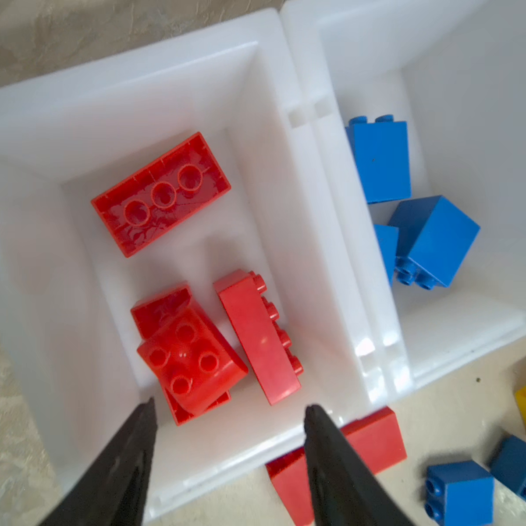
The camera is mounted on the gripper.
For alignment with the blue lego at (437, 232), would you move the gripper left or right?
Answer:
right
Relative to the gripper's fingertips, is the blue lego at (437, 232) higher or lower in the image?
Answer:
higher
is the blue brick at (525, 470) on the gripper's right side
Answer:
yep
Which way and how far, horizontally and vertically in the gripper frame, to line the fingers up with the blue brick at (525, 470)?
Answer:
right 19.9 cm, down 12.2 cm
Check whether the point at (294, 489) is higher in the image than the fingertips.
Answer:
nope
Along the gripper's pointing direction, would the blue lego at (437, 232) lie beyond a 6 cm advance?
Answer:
yep
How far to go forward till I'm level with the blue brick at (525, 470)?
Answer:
roughly 5.3 cm
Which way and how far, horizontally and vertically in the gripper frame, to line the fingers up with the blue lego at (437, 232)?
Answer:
right 11.5 cm, up 2.5 cm
